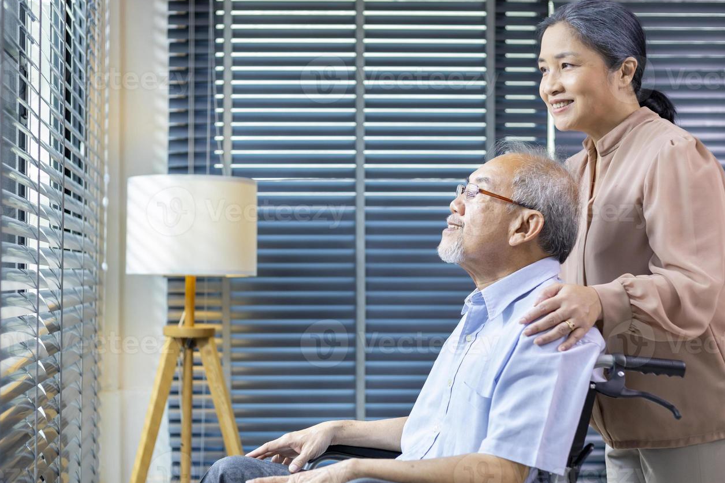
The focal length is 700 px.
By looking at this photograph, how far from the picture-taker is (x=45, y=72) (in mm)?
2320

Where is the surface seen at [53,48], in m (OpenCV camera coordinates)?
(-0.90, -0.56, 2.02)

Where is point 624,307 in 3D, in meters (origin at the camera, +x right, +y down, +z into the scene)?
(0.57, 0.14, 1.51)

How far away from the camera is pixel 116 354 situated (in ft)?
10.3

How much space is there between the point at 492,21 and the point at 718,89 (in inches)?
44.1

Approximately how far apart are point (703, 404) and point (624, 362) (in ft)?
0.96

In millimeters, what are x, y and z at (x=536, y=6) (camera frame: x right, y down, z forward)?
(809, -1093, 3220)

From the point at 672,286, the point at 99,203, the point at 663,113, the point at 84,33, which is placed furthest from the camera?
the point at 99,203

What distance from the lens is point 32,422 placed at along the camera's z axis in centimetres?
179

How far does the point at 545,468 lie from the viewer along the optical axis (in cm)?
142

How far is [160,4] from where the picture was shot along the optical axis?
10.3 feet

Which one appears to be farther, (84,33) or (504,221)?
(84,33)

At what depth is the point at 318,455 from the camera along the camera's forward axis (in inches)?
69.3

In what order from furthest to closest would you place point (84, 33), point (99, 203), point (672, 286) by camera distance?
point (99, 203)
point (84, 33)
point (672, 286)

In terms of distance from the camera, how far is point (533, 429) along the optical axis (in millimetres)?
1439

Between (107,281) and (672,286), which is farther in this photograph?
(107,281)

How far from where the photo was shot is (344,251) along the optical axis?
10.4 ft

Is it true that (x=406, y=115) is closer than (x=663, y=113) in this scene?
No

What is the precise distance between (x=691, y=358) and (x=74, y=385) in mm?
1963

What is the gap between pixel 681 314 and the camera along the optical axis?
1509mm

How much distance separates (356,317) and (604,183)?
159 centimetres

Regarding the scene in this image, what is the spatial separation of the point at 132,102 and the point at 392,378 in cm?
171

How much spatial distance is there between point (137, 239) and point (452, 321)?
4.64 ft
